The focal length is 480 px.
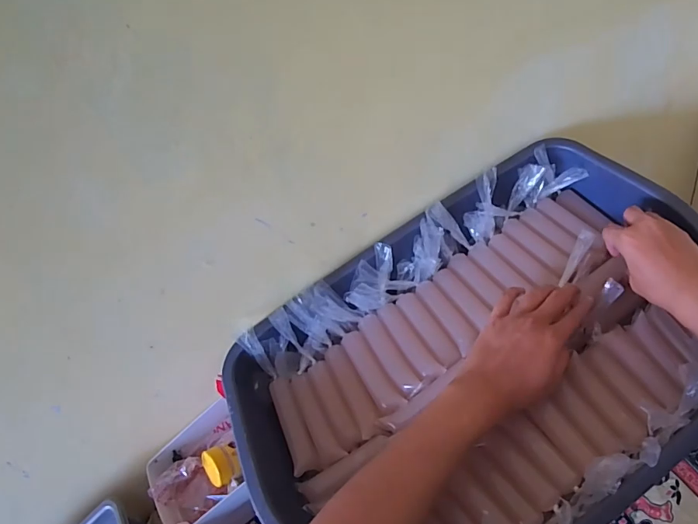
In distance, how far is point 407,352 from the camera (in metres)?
0.49

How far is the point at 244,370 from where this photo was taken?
502 mm

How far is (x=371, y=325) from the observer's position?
0.52 meters

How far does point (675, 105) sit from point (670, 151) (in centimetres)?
11.5

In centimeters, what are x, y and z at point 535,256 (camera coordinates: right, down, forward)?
(20.3, -0.8, 49.4)

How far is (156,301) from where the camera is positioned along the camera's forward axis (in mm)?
446

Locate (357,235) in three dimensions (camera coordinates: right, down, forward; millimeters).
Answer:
(9, -28, 505)

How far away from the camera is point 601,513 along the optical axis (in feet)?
0.90

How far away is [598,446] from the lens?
0.35m

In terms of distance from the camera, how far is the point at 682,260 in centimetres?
33.5

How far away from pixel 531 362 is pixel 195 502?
1.462 ft

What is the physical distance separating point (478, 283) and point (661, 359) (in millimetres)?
212

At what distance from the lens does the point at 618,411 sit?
0.36 m

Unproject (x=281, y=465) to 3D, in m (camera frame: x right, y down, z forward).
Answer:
(-0.077, 0.195, 0.443)

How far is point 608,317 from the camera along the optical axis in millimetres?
422
